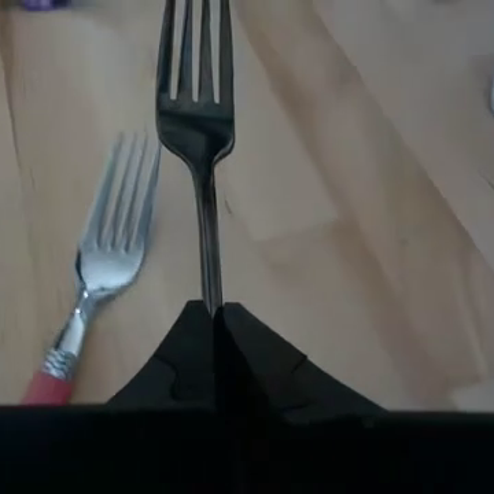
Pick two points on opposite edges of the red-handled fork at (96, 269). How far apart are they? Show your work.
Real size ≈ 2.5 cm
Edge pixels: (76, 262), (132, 282)
Size in the image = sqrt((132 - 76)^2 + (282 - 262)^2) = 59 px
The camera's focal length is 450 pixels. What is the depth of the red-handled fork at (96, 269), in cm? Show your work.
Depth = focal length * real size / size in the image = 450 * 2.5 / 59 = 19.1 cm
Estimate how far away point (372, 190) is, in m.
0.203
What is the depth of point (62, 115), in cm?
22.0
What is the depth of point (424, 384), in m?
0.162
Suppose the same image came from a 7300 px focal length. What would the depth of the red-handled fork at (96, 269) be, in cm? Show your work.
Depth = focal length * real size / size in the image = 7300 * 2.5 / 59 = 309.3 cm
